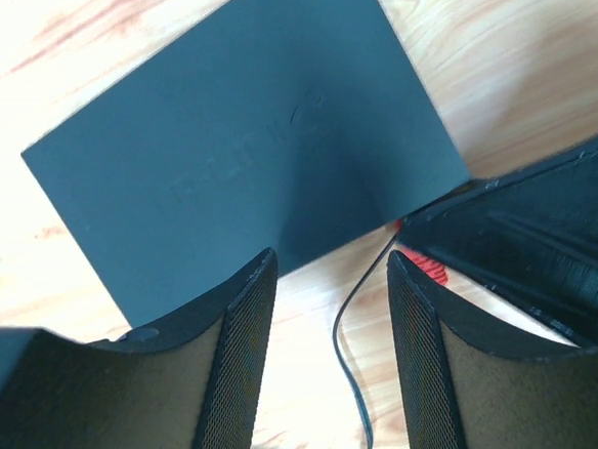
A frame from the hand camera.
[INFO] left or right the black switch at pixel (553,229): right
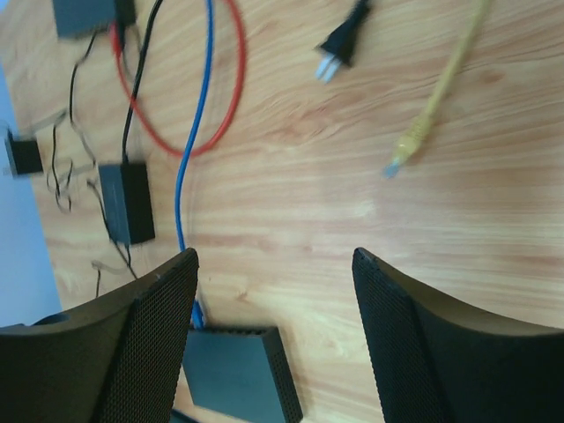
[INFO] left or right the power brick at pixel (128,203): left
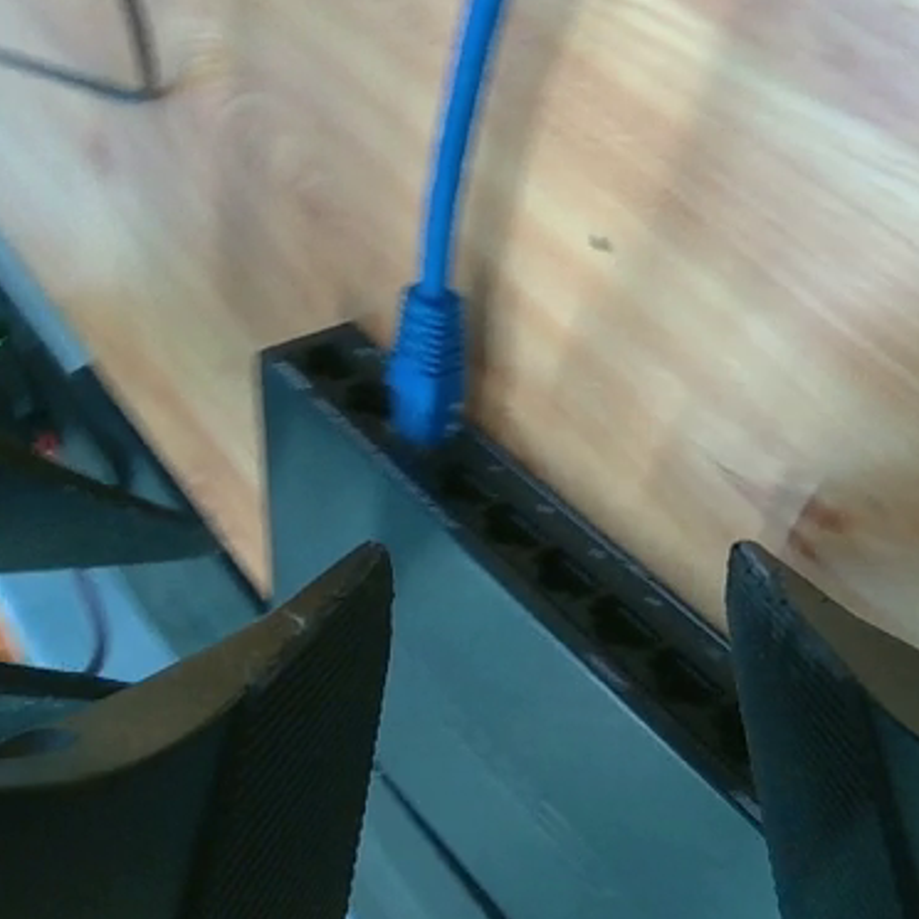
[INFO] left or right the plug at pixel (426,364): left
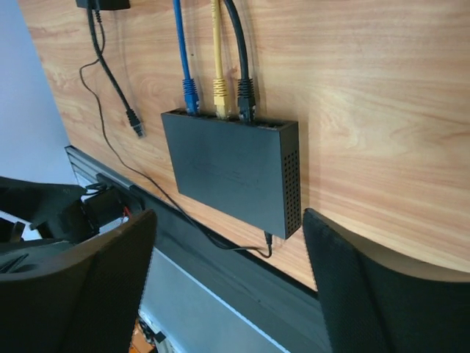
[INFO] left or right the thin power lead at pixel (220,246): left
